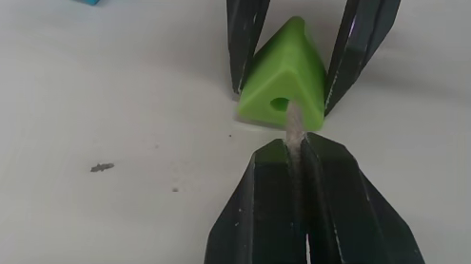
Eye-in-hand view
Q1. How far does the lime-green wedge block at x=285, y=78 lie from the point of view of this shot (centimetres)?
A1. 12.5 centimetres

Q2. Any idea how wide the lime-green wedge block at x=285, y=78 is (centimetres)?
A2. 2.8 centimetres

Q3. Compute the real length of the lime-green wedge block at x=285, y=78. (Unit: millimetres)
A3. 43 millimetres

